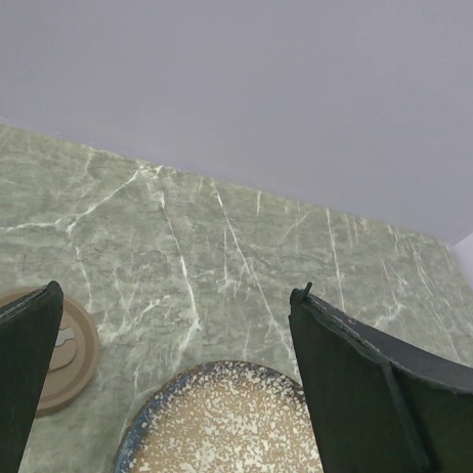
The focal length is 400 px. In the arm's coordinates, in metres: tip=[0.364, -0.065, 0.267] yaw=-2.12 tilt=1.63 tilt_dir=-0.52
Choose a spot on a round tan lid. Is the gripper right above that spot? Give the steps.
Round tan lid: at (76, 353)
Going straight down, the gripper lands at: (52, 464)
Error right in the image ≈ -0.002 m
Error up in the image ≈ 0.090 m
Image right, in the arm's axes = (cos(yaw), sin(yaw)) = (cos(-2.12), sin(-2.12)) = (-0.522, -0.853)
Image up, in the arm's axes = (-sin(yaw), cos(yaw)) = (0.853, -0.522)
Move = error right × image right + error up × image up = -0.002 × (-0.522, -0.853) + 0.090 × (0.853, -0.522) = (0.078, -0.045) m
Goal = tip + move = (0.364, -0.065) + (0.078, -0.045) = (0.442, -0.110) m
Length of the move = √(0.078² + (-0.045)²) = 0.090 m
Lined up (within 0.02 m)? 0.090 ≥ 0.02, so no
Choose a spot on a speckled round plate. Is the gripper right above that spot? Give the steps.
Speckled round plate: at (226, 425)
Going straight down, the gripper lands at: (52, 464)
Error right in the image ≈ 0.155 m
Error up in the image ≈ 0.051 m
Image right, in the arm's axes = (cos(yaw), sin(yaw)) = (cos(-2.12), sin(-2.12)) = (-0.522, -0.853)
Image up, in the arm's axes = (-sin(yaw), cos(yaw)) = (0.853, -0.522)
Move = error right × image right + error up × image up = 0.155 × (-0.522, -0.853) + 0.051 × (0.853, -0.522) = (-0.037, -0.159) m
Goal = tip + move = (0.364, -0.065) + (-0.037, -0.159) = (0.327, -0.224) m
Length of the move = √((-0.037)² + (-0.159)²) = 0.163 m
Lined up (within 0.02 m)? 0.163 ≥ 0.02, so no
